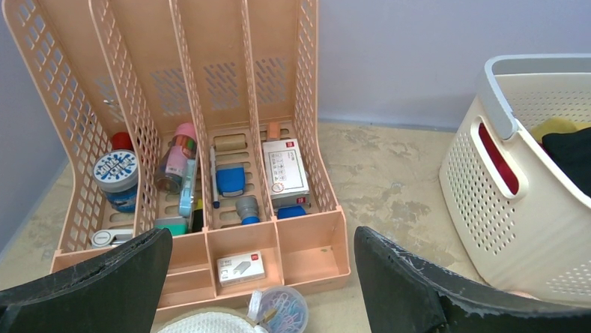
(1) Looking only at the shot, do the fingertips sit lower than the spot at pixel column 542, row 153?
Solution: yes
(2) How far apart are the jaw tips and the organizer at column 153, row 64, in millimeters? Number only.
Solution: 407
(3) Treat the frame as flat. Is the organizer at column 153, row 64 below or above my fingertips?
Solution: above
